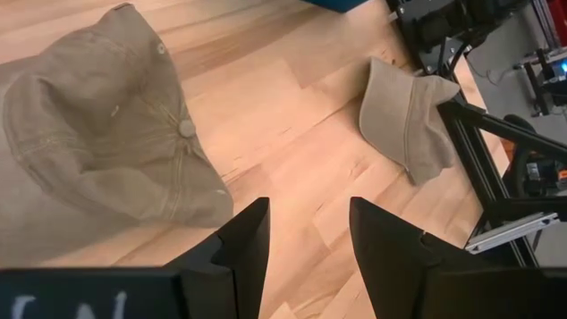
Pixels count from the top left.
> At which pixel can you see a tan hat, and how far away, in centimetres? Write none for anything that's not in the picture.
(105, 151), 24 cm
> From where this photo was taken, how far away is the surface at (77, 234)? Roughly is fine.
22 cm
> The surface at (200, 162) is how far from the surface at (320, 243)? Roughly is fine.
17 cm
